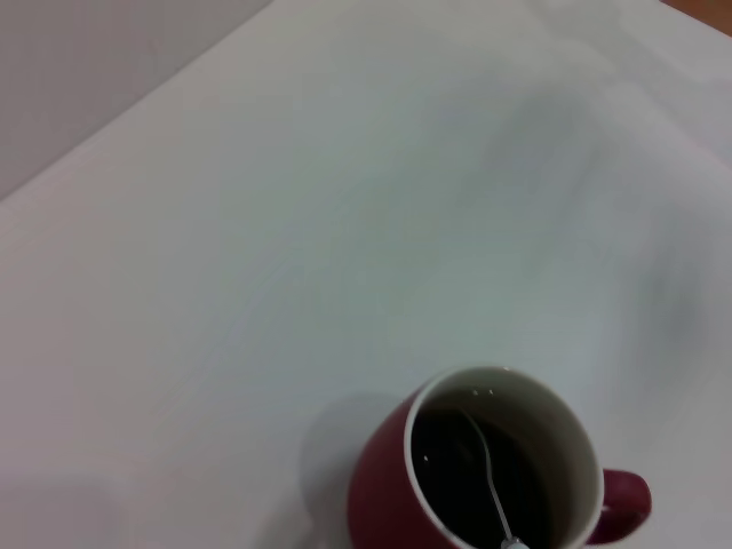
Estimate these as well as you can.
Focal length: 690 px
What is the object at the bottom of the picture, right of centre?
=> A dark red mug
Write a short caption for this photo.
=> A dark red mug with a thin stirrer in it sits on a pale surface.
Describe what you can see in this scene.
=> A dark red mug with a pale inside stands on a plain whitish surface, partly cut off by the bottom edge of the view. It looks dark inside, and a thin, light-coloured utensil or stick rests in it. The rest of the surface is mostly empty, with soft shadows and reflections.
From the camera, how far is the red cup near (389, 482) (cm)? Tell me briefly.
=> Maybe 26.1 centimeters.
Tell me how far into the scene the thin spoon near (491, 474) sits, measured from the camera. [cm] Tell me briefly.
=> Around 31.7 centimeters.
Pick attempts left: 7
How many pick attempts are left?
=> 7 attempts
